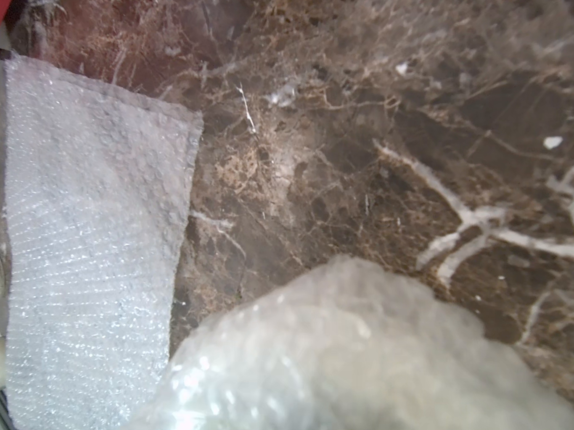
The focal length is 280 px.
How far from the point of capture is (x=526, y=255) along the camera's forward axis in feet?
0.272

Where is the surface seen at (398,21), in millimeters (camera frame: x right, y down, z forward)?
(42, -68, 103)

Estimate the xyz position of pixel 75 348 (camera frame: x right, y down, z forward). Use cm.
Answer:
(-19.4, 11.7, 28.8)

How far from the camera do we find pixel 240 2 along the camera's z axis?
0.484 ft

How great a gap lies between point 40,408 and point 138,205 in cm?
32.7

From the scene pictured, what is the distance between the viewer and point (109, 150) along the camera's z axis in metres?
0.223

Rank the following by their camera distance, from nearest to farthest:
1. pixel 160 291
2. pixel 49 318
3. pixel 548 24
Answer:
pixel 548 24 < pixel 160 291 < pixel 49 318

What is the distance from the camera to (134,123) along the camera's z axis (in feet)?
0.668

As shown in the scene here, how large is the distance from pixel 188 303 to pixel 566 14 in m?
0.215

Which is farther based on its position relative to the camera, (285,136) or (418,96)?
(285,136)

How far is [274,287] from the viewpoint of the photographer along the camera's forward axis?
14.8cm

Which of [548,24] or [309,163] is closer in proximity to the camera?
[548,24]

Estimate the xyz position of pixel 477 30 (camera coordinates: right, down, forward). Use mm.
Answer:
(64, -57, 88)

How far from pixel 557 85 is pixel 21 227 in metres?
0.440

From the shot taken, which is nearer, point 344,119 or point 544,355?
point 544,355

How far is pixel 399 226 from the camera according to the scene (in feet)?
0.352

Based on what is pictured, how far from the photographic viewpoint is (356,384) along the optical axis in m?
0.079

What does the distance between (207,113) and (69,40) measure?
0.579 feet

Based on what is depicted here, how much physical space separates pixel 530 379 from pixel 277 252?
0.110 metres

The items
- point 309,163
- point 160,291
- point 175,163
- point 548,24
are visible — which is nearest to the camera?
point 548,24

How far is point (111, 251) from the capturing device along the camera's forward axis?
0.234 metres

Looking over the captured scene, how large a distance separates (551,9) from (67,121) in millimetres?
309

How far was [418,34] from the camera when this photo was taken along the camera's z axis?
0.325ft
